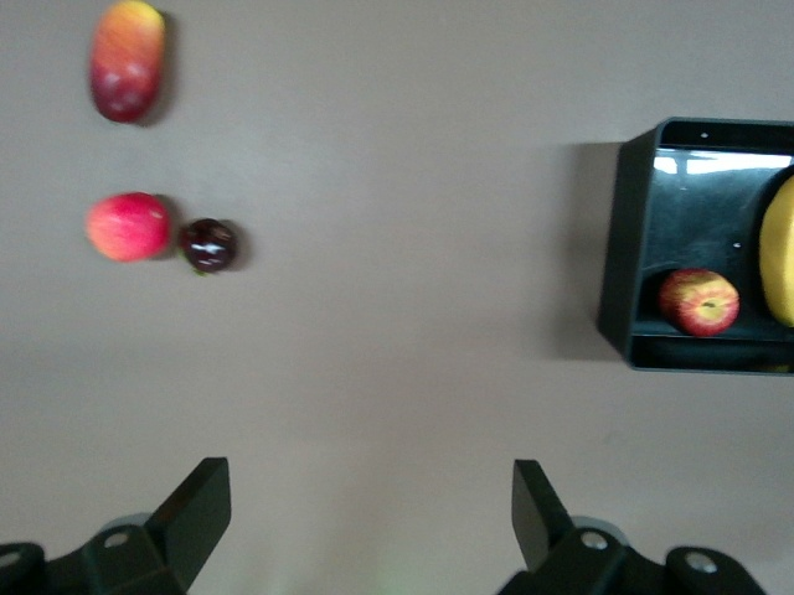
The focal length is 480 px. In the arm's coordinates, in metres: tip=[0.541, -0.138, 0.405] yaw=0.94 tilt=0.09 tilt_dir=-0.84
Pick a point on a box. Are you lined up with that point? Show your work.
Box: pixel (628, 248)
Spot straight below the gripper: (398, 294)
Offset right in the picture ≈ 0.236 m
Offset up in the picture ≈ 0.055 m
Picture right, in the arm's axes = (cos(yaw), sin(yaw)) = (cos(0.94), sin(0.94)) = (0.590, 0.808)
Picture up, in the arm's axes = (-sin(yaw), cos(yaw)) = (-0.808, 0.590)
Move = offset right × picture right + offset up × picture up = 0.236 × (0.590, 0.808) + 0.055 × (-0.808, 0.590) = (0.095, 0.223) m
New position = tip + move = (0.541, -0.138) + (0.095, 0.223) = (0.636, 0.085) m
Length of the move = √(0.095² + 0.223²) = 0.242 m
Lined up (within 0.02 m)? 0.242 ≥ 0.02, so no
